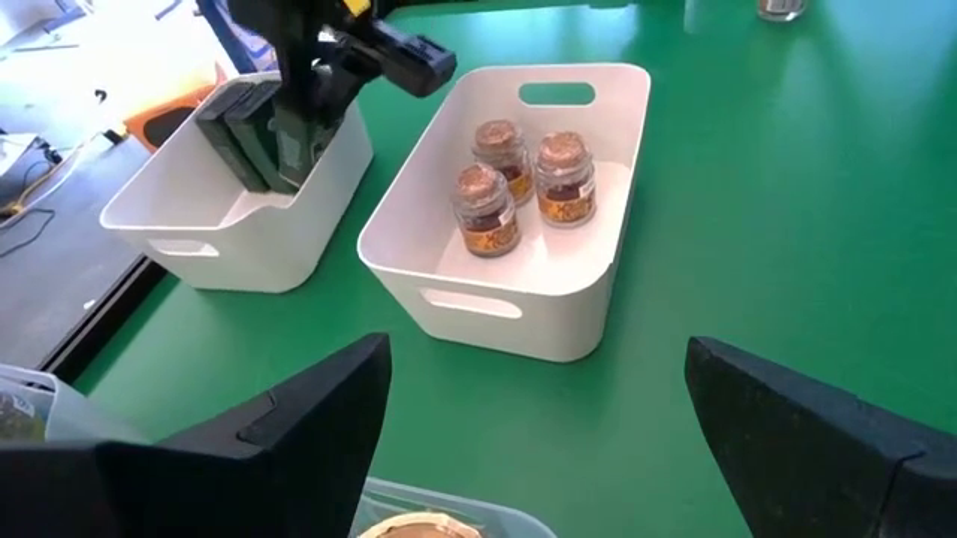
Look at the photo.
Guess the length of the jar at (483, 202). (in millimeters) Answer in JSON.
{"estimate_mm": 64}
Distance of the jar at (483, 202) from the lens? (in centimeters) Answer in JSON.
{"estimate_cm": 31.1}
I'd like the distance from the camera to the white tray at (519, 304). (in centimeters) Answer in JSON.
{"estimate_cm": 24.0}
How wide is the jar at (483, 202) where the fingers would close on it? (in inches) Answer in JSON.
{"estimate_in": 1.5}
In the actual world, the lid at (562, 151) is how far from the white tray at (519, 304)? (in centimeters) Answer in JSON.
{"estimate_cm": 12.3}
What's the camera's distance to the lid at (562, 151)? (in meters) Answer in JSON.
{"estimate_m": 0.313}
